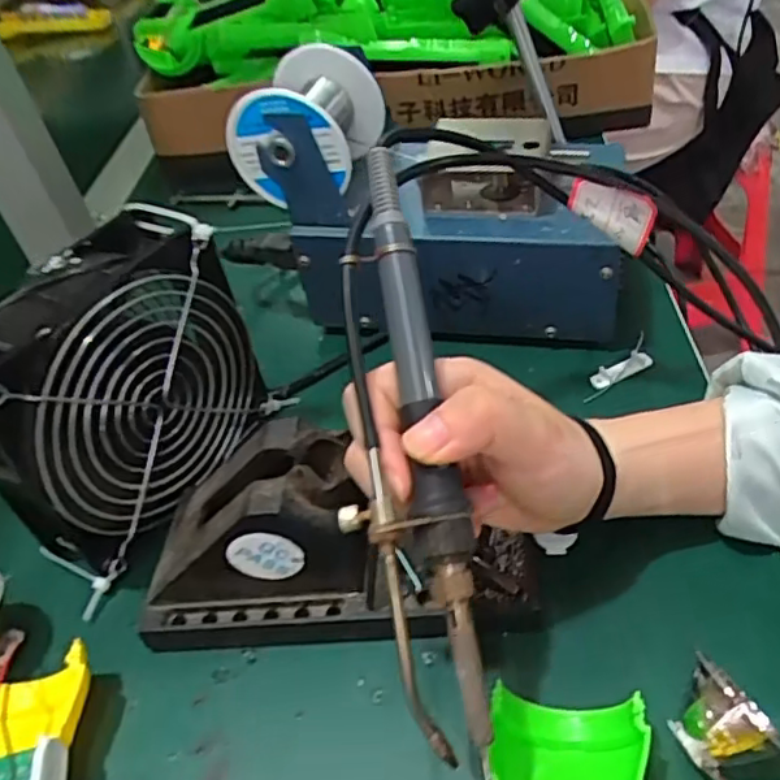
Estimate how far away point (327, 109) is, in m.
0.370
